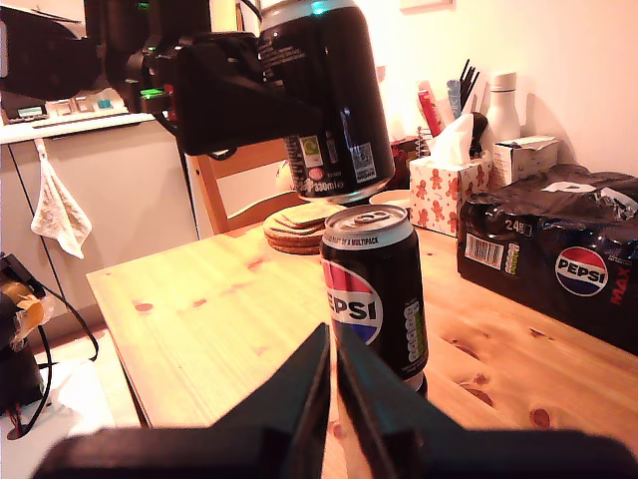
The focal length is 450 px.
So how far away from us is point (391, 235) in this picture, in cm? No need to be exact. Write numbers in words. twenty-seven centimetres
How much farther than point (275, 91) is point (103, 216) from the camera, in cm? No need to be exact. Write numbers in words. one hundred sixty-three centimetres
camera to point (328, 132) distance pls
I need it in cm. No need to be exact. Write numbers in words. twenty-six centimetres
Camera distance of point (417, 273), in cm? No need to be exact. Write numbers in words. twenty-nine centimetres
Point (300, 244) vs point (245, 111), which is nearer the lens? point (245, 111)
